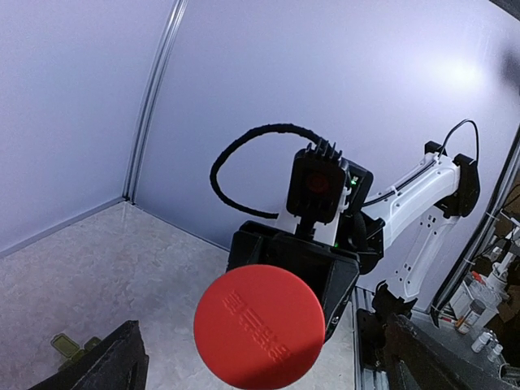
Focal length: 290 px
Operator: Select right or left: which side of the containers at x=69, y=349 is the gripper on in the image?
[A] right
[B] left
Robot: A
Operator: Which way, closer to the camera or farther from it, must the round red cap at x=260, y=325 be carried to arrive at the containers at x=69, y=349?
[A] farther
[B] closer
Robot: A
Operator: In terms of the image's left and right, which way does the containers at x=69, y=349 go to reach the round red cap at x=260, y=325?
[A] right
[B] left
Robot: A
